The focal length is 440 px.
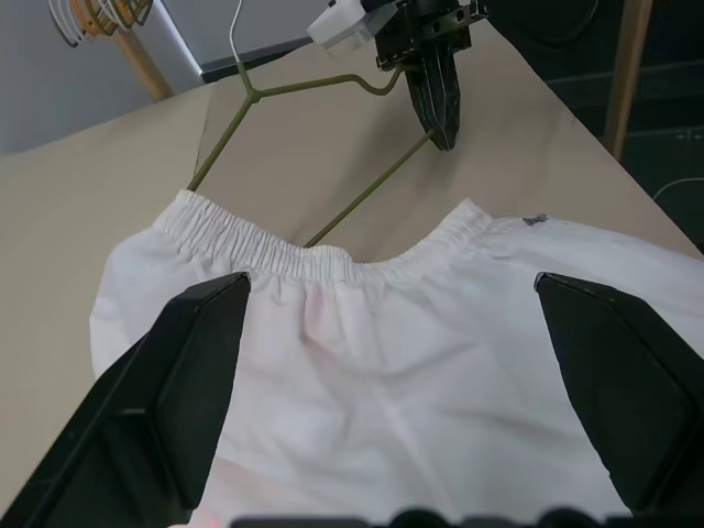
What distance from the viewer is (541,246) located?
10.73 inches

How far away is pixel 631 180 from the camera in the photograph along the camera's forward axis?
11.83 inches

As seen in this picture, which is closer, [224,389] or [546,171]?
[224,389]

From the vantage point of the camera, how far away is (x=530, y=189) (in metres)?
0.324

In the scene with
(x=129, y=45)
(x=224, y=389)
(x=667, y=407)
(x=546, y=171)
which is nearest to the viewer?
(x=667, y=407)

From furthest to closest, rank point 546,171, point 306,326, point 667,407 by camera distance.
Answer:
point 546,171 > point 306,326 > point 667,407

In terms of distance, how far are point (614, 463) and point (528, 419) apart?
0.149 m

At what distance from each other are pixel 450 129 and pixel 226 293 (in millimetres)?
270

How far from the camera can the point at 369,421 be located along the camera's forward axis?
0.226 meters

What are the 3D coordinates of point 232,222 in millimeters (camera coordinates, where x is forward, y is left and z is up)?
(261, 71, 28)

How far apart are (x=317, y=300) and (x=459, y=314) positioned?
0.088 m

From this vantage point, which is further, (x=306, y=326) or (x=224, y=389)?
(x=306, y=326)

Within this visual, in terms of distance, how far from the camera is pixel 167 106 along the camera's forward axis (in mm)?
659

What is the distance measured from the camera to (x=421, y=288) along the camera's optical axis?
0.279m

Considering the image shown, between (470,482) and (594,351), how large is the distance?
14.7 centimetres

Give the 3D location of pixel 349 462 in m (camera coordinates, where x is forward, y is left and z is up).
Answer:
(0.215, 0.000, -0.097)

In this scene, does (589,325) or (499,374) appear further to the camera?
(499,374)

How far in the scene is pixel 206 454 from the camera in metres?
0.076

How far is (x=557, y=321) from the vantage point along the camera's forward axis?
96 mm

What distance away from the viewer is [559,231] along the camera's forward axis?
273 mm

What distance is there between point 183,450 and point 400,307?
21.1 cm

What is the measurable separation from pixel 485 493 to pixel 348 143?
1.108 feet

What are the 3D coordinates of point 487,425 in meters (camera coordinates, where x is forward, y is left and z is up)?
(0.214, -0.069, -0.078)
